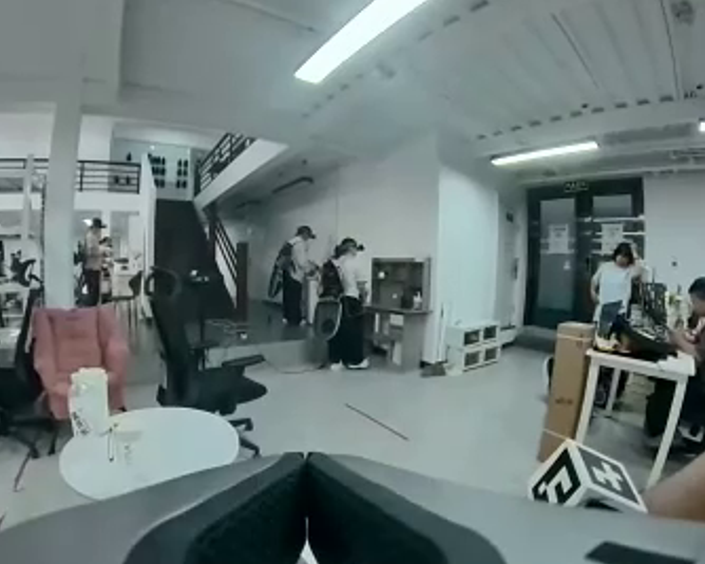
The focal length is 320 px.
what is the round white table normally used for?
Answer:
it's normally used for setting things down on, like drinks or small items.
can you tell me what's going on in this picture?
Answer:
it's a wide view of a bright indoor workspace with several people standing or sitting around, some chairs and tables, a staircase, and dark gripper jaws at the bottom edge.
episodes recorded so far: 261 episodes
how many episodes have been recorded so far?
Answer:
261 episodes have been recorded so far.
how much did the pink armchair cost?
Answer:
i can't tell what the pink armchair cost from a photo.
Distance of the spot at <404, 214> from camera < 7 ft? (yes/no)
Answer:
no
